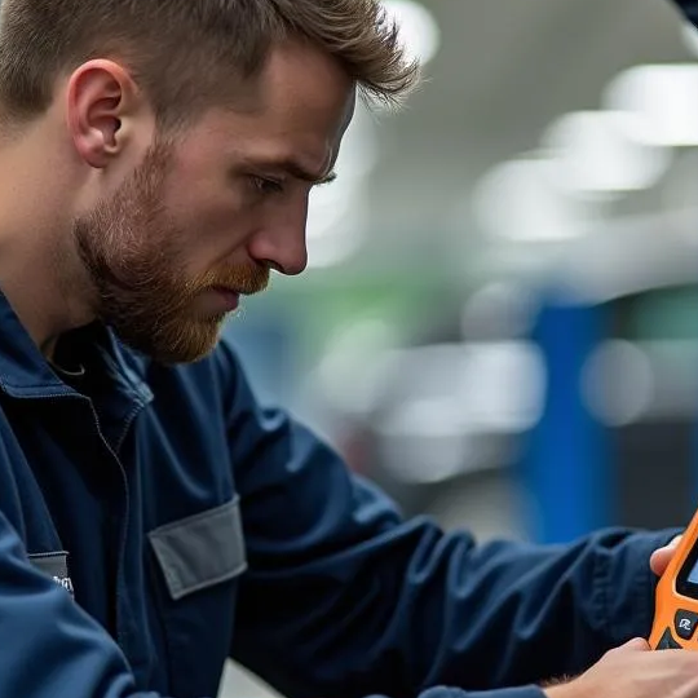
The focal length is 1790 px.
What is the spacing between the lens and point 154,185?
1.21m

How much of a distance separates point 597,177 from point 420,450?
19.4 feet

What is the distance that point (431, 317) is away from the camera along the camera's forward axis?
616 inches

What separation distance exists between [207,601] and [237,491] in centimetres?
15

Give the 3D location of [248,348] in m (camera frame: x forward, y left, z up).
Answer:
(12.79, 0.71, 0.00)

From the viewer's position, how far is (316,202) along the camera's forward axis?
12.8m

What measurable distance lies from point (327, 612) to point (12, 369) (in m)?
0.44

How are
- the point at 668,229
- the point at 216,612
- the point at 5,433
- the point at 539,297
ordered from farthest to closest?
1. the point at 668,229
2. the point at 539,297
3. the point at 216,612
4. the point at 5,433

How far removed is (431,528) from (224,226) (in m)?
0.38

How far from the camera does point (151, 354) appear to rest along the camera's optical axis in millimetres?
1283

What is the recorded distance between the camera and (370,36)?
1252 mm

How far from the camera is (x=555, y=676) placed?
139cm

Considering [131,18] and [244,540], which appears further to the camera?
[244,540]

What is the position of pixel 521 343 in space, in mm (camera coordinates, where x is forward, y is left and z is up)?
(9313, -899, 30)

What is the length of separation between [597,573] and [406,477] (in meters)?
5.85

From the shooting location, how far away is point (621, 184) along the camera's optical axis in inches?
538

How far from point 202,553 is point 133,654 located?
4.8 inches

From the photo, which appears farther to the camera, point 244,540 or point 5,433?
point 244,540

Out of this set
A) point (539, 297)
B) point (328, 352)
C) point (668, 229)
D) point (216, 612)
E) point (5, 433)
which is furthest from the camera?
point (328, 352)

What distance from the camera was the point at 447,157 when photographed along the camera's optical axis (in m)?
12.1

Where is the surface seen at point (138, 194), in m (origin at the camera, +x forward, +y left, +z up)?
(1.21, 0.14, 0.10)

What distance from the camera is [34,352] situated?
3.79 ft

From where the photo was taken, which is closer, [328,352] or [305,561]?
[305,561]
